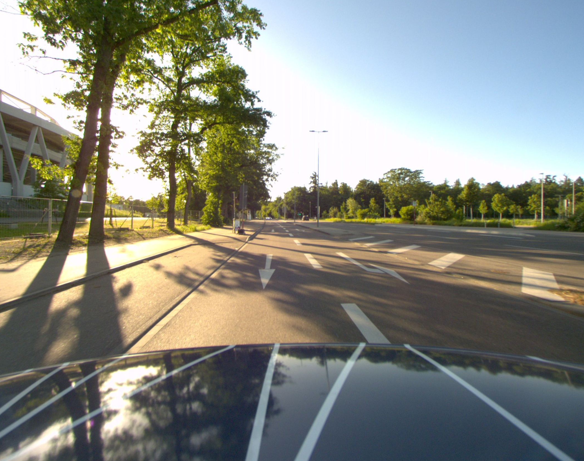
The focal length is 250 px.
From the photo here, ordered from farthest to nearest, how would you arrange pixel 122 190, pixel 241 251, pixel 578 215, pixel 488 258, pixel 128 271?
pixel 122 190 → pixel 578 215 → pixel 241 251 → pixel 488 258 → pixel 128 271

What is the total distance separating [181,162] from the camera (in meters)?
20.4

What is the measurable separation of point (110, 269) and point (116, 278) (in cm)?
82

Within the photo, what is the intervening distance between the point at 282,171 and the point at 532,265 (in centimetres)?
3175

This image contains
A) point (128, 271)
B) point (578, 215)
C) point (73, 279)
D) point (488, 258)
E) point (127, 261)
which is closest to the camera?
point (73, 279)

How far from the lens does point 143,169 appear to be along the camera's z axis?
19.0 m

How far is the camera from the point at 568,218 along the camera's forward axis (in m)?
21.9

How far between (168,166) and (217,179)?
10.5 m

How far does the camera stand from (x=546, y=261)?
894 centimetres

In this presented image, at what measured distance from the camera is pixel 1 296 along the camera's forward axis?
4443 mm

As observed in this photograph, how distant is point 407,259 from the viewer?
9.42m

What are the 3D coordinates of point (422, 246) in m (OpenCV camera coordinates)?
(6.58, 0.77, 13.30)

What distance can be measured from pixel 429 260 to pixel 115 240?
1447 cm

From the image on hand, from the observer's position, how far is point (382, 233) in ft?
71.9

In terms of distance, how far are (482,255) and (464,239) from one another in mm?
6717

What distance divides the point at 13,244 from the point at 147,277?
28.7 feet

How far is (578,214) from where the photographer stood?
21.7 m

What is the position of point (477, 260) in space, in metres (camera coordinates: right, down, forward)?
(6.24, 1.01, 9.03)

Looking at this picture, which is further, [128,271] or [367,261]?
[367,261]

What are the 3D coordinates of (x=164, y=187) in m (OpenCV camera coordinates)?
(-10.49, -3.48, 19.81)

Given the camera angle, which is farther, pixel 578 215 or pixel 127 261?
pixel 578 215

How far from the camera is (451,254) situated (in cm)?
1055

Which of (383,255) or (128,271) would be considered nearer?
(128,271)
